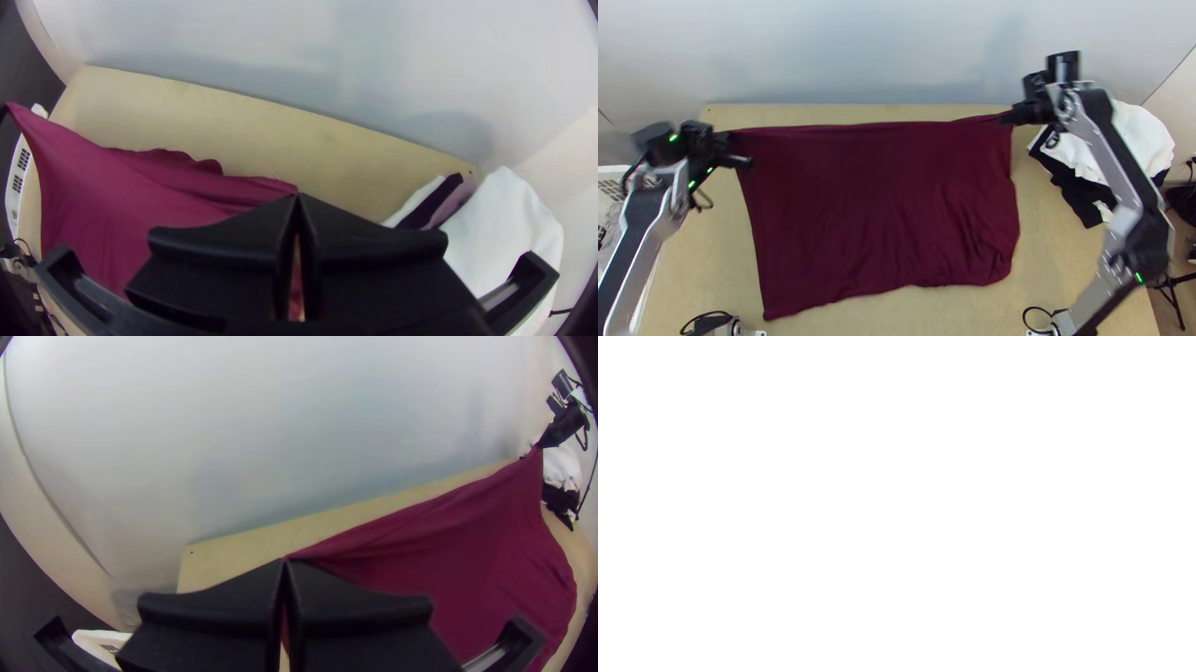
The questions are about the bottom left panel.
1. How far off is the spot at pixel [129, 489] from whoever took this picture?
Its depth is about 38.3 cm.
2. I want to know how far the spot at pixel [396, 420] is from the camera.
It's 39.6 cm away.
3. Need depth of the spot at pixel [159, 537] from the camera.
The depth is 47.4 cm.
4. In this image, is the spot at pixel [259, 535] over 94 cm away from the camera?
No
